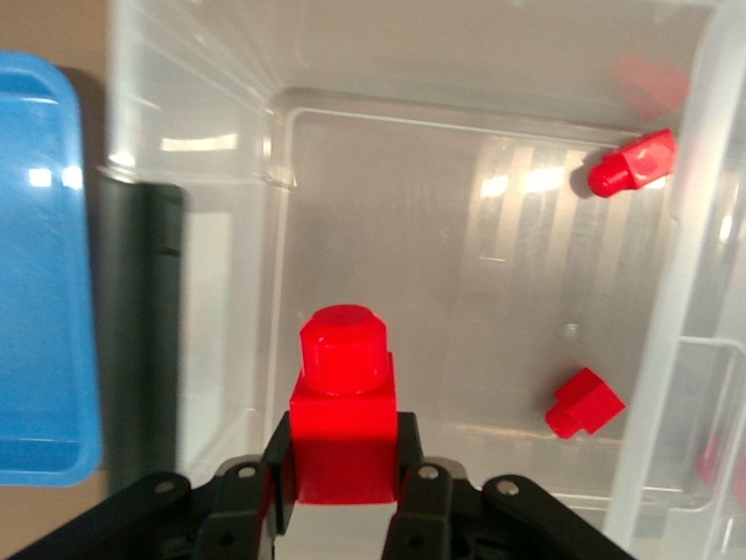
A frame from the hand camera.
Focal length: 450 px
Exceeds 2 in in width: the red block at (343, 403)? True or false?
false
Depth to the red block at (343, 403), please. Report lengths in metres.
0.132 m
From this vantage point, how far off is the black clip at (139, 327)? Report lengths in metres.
0.195 m
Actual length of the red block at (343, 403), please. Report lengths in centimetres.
6.1 cm
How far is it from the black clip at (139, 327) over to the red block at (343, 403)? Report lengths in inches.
4.5 in
